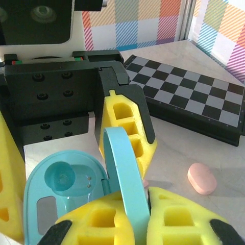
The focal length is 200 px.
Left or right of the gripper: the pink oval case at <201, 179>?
Hmm, right.
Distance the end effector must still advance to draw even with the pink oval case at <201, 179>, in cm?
About 21.9cm along the axis.
